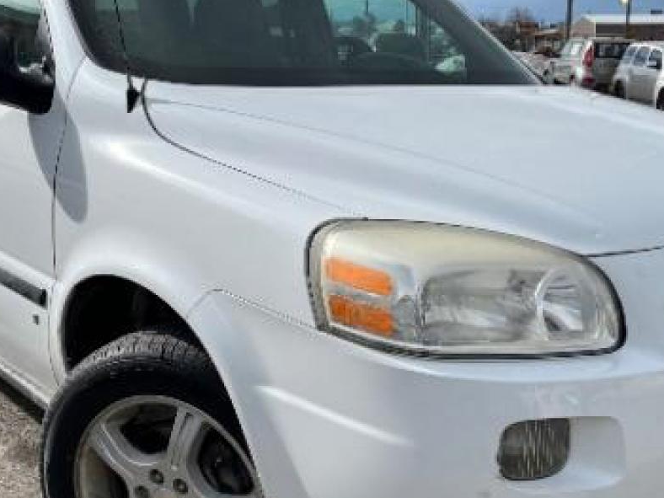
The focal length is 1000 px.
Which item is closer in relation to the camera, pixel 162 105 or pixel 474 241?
pixel 474 241

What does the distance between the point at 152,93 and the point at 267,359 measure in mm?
846

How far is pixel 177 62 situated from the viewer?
265 cm

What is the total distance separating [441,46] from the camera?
3328mm

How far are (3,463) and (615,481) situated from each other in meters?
2.25

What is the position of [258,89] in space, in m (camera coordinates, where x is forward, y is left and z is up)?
(2.59, 0.19, 0.41)

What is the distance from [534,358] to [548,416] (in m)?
0.11

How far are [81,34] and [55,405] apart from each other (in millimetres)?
956

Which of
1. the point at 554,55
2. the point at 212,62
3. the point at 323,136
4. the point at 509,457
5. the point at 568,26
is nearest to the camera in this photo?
the point at 509,457

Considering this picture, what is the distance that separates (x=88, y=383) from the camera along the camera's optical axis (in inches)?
91.4

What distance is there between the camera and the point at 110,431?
7.83ft

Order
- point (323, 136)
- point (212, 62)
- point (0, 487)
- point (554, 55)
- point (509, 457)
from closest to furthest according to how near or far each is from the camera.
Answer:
point (509, 457) → point (323, 136) → point (212, 62) → point (0, 487) → point (554, 55)

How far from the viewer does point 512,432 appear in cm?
174

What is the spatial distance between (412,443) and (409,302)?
25 cm

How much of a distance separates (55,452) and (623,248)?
4.67 ft

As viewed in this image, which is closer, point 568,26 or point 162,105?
point 162,105

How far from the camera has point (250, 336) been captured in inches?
77.4

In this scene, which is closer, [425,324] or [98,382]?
[425,324]

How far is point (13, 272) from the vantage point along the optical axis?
2.78 meters

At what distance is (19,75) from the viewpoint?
256 centimetres

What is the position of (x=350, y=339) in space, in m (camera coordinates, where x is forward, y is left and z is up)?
(1.81, -0.03, -0.16)

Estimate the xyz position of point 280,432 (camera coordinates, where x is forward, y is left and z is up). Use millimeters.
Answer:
(1923, 99, -353)

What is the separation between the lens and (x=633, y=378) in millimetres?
1784
